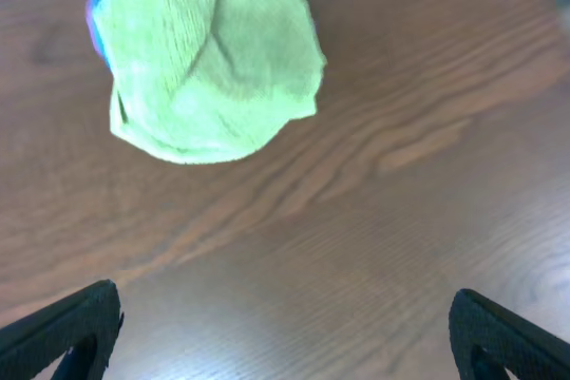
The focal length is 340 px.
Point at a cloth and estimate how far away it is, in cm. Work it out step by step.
Location: (216, 61)
Edges: (114, 81), (320, 81)
Apparent span = 320 - 114 = 206 px
True span ≈ 18.5 cm
Depth = focal length × true span / apparent span = 340 × 18.5 / 206 = 30.5 cm
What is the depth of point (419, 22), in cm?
37.2
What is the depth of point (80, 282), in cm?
32.5
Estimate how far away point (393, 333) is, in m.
0.327
